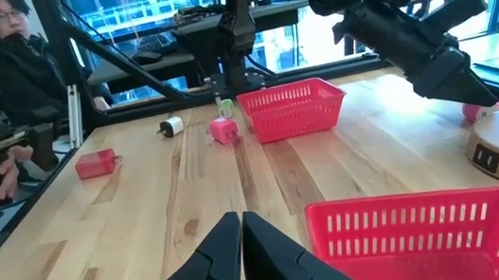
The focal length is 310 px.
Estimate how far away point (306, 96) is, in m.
0.560
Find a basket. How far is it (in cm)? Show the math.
Pixel: (293, 109)
Edge pixels: (248, 119), (342, 98)
Apparent span = sqrt((342 - 248)^2 + (119 - 98)^2) = 96 px
True span: about 14.3 cm
Distance = focal length * true span / apparent span = 310 * 14.3 / 96 = 46.2 cm
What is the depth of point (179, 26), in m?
1.062
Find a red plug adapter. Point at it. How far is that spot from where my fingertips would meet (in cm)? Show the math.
Where the fingertips would meet: pixel (246, 222), depth: about 10.9 cm
Red plug adapter: pixel (223, 126), depth: about 50.6 cm
Ahead = object depth - fingertip depth = 50.6 - 10.9 = 39.7 cm
Right of the fingertips: about 0.1 cm
Down from the fingertips: about -9.1 cm
Distance = sqrt(ahead^2 + right^2 + down^2) = sqrt(39.7^2 + 0.1^2 + (-9.1)^2) = 40.7 cm
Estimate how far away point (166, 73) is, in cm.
102.2
